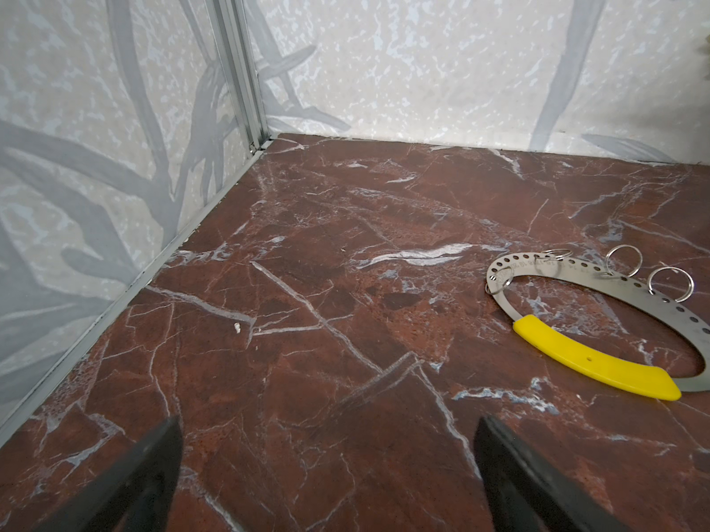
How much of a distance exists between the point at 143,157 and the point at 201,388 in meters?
0.244

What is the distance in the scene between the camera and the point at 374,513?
14.5 cm

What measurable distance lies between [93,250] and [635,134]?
1.919ft

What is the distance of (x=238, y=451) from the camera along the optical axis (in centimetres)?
16.0

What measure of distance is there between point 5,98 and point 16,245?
98 millimetres

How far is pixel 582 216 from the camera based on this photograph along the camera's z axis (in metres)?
0.287

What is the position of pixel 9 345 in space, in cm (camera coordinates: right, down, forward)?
(-26.8, 5.7, 20.9)

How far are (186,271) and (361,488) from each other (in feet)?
0.675

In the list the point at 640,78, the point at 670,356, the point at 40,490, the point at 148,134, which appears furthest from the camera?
the point at 640,78

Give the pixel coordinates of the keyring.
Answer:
[587,361]

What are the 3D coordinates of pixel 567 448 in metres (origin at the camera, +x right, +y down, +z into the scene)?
(0.109, 0.088, 0.165)

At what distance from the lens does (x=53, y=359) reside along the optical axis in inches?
9.35

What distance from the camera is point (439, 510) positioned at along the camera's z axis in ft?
0.479

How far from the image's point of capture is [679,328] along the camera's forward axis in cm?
20.9

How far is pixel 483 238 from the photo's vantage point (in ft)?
0.888

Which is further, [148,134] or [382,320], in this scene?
[148,134]

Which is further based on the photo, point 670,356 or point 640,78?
point 640,78

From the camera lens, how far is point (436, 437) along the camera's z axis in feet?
0.547
